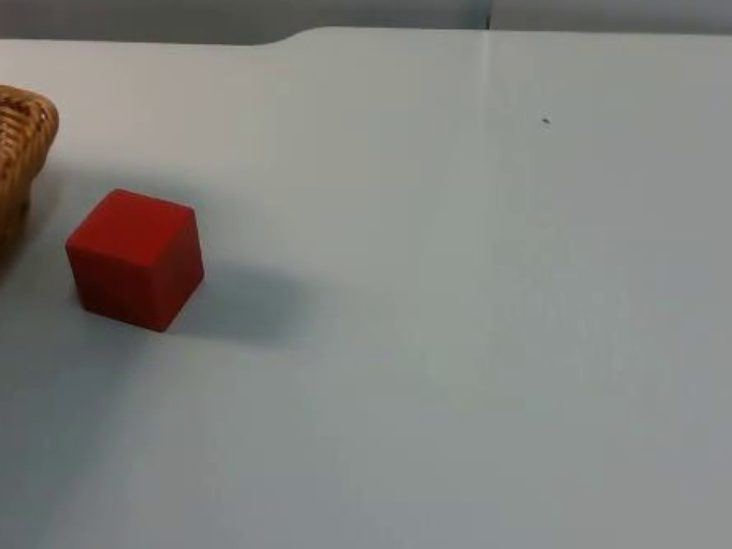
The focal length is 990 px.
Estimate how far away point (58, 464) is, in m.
0.47
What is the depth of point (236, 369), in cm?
51.4
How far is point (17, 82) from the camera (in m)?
0.69
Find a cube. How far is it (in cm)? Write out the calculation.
Position in the image: (133, 251)
Opposite edges: (68, 242), (202, 275)
Size in pixels = sqrt((202 - 68)^2 + (275 - 242)^2) = 138 px
Physical size: about 7.3 cm
Distance = focal length * physical size / size in pixels = 990 * 7.3 / 138 = 52.4 cm
